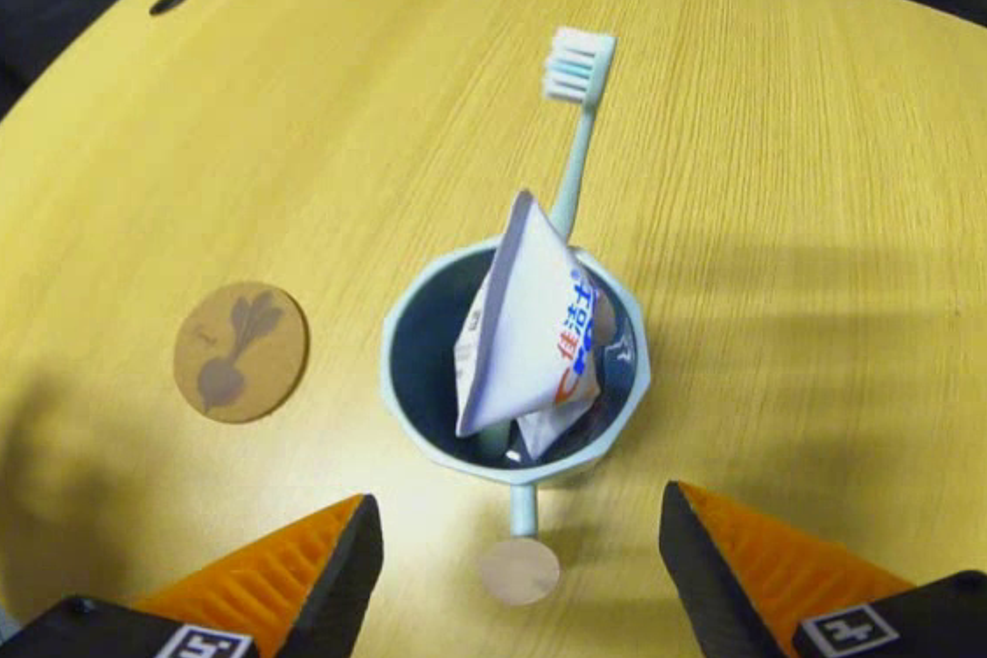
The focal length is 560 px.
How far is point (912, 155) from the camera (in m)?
0.28
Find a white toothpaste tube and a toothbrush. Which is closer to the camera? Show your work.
White toothpaste tube: at (530, 323), depth ≈ 10.0 cm
Toothbrush: at (575, 69), depth ≈ 13.6 cm
Compare the depths: 10.0 < 13.6
Closer to the camera: white toothpaste tube
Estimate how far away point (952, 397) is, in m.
0.21
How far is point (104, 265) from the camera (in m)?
0.31
